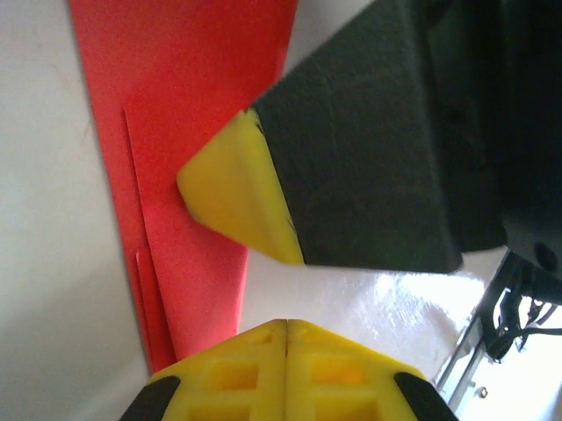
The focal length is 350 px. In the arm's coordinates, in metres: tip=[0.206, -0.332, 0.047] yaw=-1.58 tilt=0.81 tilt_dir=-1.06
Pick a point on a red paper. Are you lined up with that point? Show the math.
Red paper: pixel (225, 46)
Going straight down, the gripper lands at: (226, 308)
Error right in the image ≈ 0.000 m
Error up in the image ≈ 0.085 m
Image right, in the arm's axes = (cos(yaw), sin(yaw)) = (cos(-1.58), sin(-1.58)) = (-0.009, -1.000)
Image up, in the arm's axes = (-sin(yaw), cos(yaw)) = (1.000, -0.009)
Move = error right × image right + error up × image up = 0.000 × (-0.009, -1.000) + 0.085 × (1.000, -0.009) = (0.085, -0.001) m
Target = tip + move = (0.206, -0.332) + (0.085, -0.001) = (0.291, -0.333) m
Length of the move = √(0.085² + (-0.001)²) = 0.085 m
Lined up (within 0.02 m)? 0.085 ≥ 0.02, so no
